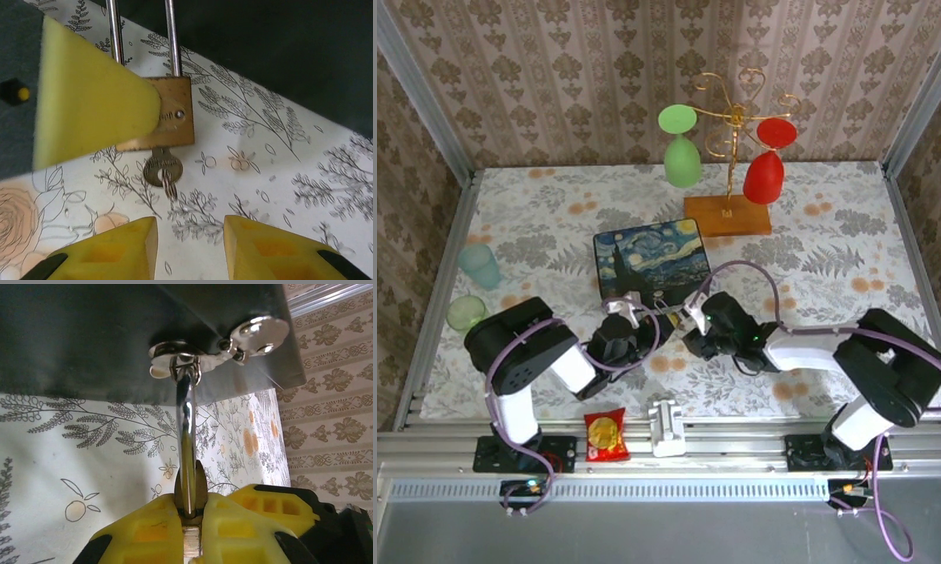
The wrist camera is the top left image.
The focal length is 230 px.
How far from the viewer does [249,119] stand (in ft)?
0.39

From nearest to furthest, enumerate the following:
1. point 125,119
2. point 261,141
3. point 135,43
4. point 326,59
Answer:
point 125,119 → point 326,59 → point 261,141 → point 135,43

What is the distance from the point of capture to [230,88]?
0.12m

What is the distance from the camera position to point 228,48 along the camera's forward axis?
0.12 metres

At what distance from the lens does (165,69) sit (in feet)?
0.43

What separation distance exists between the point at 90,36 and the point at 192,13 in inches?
2.76

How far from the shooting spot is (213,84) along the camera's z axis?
12.7cm

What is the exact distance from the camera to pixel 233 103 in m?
0.12

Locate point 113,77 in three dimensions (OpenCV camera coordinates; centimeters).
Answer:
(-2.0, -1.7, 6.3)

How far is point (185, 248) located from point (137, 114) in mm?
68

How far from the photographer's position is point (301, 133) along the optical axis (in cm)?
11.6

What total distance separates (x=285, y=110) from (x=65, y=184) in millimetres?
121

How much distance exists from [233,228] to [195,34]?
0.323ft

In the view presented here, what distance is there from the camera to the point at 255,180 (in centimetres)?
11.1

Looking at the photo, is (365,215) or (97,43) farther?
(97,43)

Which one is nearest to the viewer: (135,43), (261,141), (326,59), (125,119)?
(125,119)

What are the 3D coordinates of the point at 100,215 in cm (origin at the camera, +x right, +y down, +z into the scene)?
(-4.2, 3.7, 11.2)

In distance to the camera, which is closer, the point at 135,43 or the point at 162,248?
the point at 162,248

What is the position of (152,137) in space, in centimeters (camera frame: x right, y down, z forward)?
(-1.2, -0.1, 8.1)

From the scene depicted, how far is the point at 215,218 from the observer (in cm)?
10.8

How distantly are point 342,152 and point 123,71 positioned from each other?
108 mm

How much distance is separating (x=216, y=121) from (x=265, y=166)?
0.109 ft

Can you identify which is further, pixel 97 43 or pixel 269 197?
pixel 97 43
